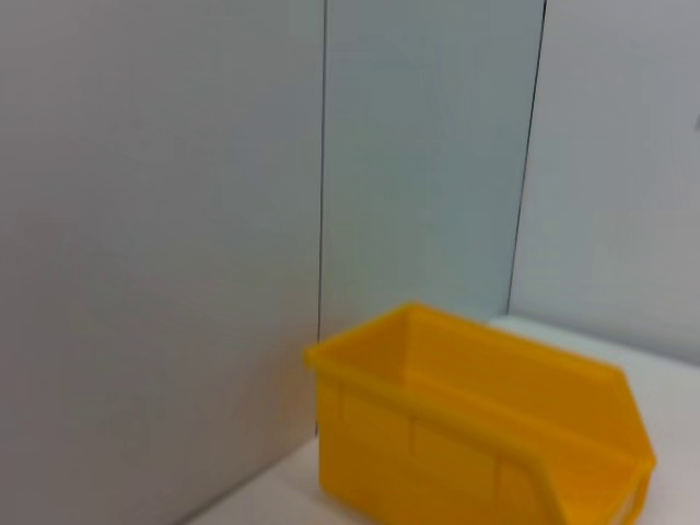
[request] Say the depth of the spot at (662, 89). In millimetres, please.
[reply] 740
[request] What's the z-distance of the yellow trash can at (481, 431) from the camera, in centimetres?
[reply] 39.9
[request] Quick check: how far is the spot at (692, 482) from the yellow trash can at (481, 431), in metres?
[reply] 0.269
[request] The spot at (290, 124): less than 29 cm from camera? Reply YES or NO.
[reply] NO
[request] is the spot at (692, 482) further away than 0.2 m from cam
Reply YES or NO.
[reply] YES
